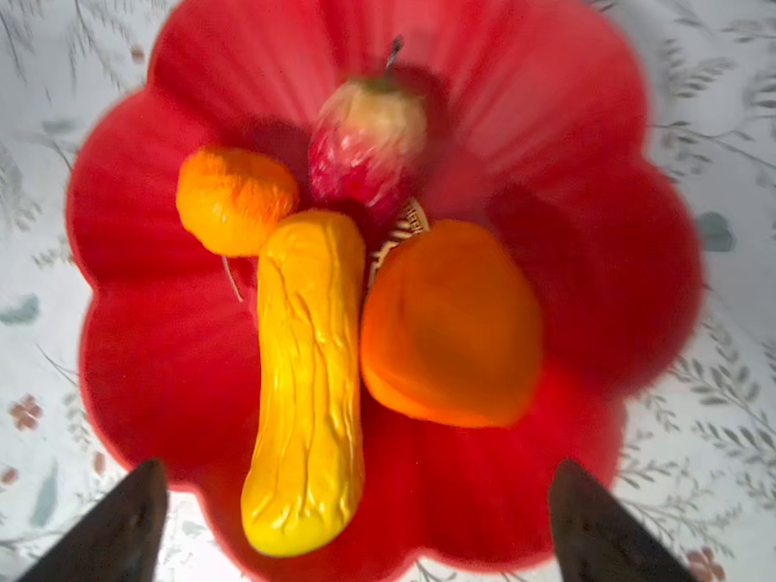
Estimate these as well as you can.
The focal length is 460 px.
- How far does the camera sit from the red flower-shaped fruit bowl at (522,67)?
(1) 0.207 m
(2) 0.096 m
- 1
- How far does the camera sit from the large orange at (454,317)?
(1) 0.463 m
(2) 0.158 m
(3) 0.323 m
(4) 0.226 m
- 2
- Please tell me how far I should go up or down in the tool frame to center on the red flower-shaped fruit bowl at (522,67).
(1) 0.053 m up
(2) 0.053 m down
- 1
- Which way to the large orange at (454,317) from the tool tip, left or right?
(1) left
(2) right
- 2
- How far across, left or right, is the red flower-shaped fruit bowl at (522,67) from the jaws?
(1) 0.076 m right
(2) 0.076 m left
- 1
